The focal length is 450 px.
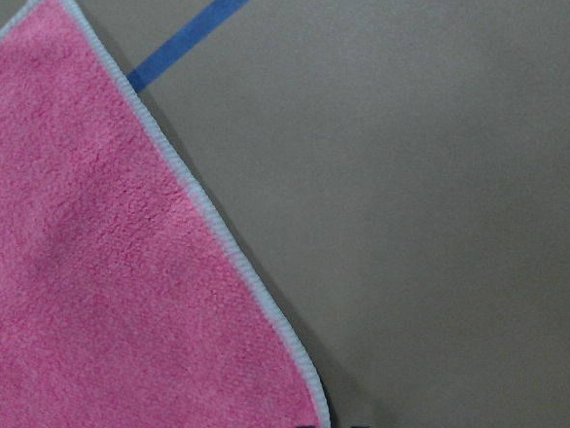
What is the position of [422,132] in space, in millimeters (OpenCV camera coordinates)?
(49, -29, 159)

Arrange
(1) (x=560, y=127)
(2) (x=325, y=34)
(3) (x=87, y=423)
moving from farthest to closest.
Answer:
(3) (x=87, y=423) → (2) (x=325, y=34) → (1) (x=560, y=127)

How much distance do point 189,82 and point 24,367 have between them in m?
0.153

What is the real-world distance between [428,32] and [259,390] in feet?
0.483

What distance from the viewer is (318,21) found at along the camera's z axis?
172 mm

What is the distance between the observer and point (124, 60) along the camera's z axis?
19.9cm

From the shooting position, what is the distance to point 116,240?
0.199 m

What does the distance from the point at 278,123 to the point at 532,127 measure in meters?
0.090

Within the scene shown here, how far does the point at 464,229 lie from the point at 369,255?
0.034 m

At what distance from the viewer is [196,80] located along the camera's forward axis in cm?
18.8

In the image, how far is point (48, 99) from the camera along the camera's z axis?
0.696ft

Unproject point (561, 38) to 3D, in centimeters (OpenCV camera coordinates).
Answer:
(9.2, -5.8, 14.5)

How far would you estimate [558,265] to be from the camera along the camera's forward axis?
0.476 ft

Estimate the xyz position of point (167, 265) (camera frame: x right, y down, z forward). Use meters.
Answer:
(-0.049, 0.021, 0.189)

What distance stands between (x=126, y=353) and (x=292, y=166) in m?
0.106

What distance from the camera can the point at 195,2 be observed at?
18.8 centimetres

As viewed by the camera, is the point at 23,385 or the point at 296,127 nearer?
the point at 296,127

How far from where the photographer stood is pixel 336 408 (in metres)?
0.168

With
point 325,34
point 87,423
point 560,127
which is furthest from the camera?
point 87,423

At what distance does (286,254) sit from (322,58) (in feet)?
0.251

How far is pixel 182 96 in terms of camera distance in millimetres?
190

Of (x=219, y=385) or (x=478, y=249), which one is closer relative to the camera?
(x=478, y=249)

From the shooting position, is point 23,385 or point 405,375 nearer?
point 405,375
